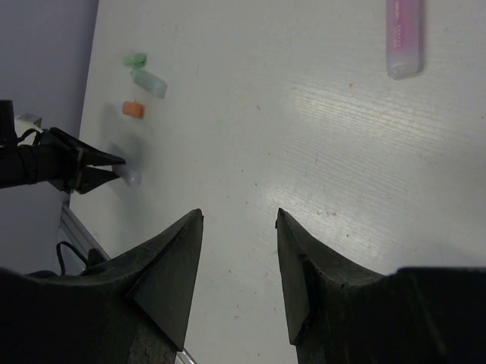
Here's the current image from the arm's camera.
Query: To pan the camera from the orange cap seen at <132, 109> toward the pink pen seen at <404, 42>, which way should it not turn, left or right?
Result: Left.
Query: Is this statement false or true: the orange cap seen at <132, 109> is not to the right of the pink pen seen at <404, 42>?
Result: True.
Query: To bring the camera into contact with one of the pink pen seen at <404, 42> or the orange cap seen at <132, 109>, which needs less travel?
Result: The pink pen.
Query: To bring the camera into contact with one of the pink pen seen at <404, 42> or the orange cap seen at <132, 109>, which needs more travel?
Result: The orange cap.
